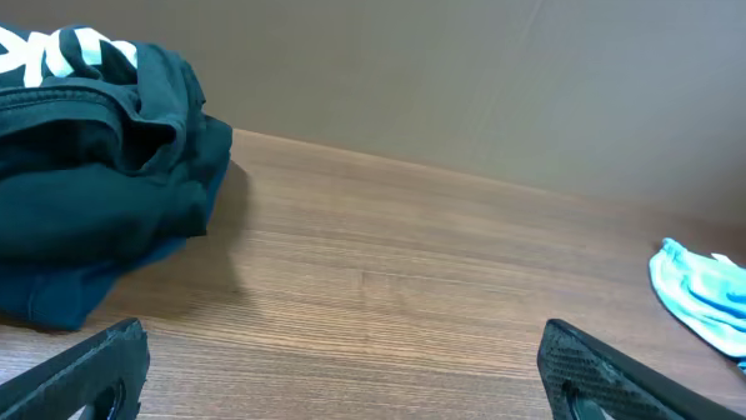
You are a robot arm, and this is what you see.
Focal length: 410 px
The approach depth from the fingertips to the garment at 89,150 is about 19.2 centimeters.
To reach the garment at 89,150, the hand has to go left.
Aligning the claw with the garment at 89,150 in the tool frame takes 17.7 centimeters to the left and 2.2 centimeters down.
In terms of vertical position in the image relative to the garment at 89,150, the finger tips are further down.
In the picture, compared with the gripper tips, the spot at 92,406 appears lower.
